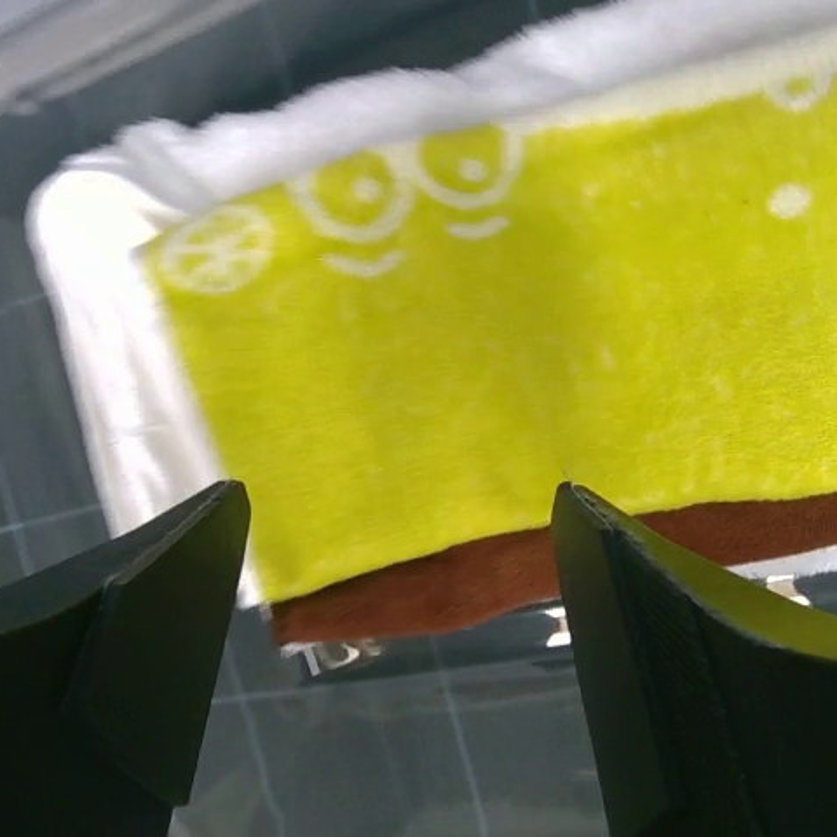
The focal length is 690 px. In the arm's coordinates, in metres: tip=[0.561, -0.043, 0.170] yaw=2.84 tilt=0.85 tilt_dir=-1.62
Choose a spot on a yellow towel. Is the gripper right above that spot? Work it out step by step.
Yellow towel: at (675, 292)
Going straight down, the gripper lands at: (462, 460)
Gap right in the image ≈ 0.063 m
Gap up in the image ≈ 0.052 m
Image right, in the arm's axes = (cos(yaw), sin(yaw)) = (cos(2.84), sin(2.84)) = (-0.955, 0.297)
Image up, in the arm's axes = (-sin(yaw), cos(yaw)) = (-0.297, -0.955)
Move = gap right * image right + gap up * image up = 0.063 * (-0.955, 0.297) + 0.052 * (-0.297, -0.955) = (-0.076, -0.031) m
Target = tip + move = (0.561, -0.043) + (-0.076, -0.031) = (0.485, -0.074) m
Distance to move = sqrt((-0.076)^2 + (-0.031)^2) = 0.082 m
Lined up (within 0.02 m)? 0.082 >= 0.02, so no
